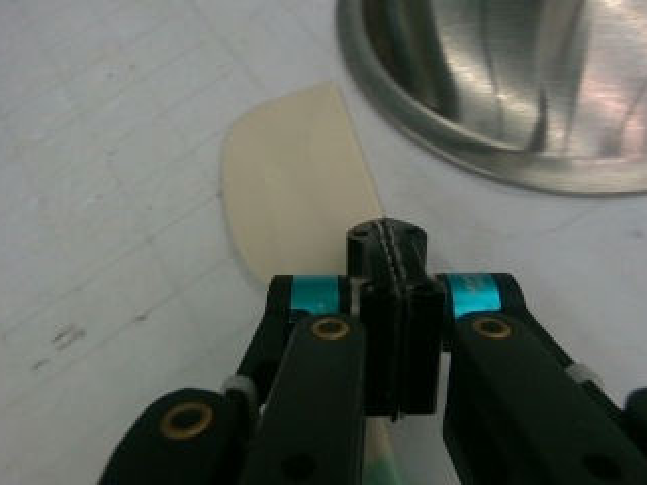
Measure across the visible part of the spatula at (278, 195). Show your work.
Physical size ≈ 4.2 cm
Opposite edges: (227, 214), (366, 165)
Size in pixels = √((366 - 227)² + (214 - 165)²) = 147 px
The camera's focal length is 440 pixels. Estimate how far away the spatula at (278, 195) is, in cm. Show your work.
Depth = focal length × physical size / size in pixels = 440 × 4.2 / 147 = 12.6 cm
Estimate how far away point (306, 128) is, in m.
0.133
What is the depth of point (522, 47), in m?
0.126
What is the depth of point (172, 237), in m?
0.124
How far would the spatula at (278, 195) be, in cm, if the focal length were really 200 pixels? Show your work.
Depth = focal length × physical size / size in pixels = 200 × 4.2 / 147 = 5.7 cm
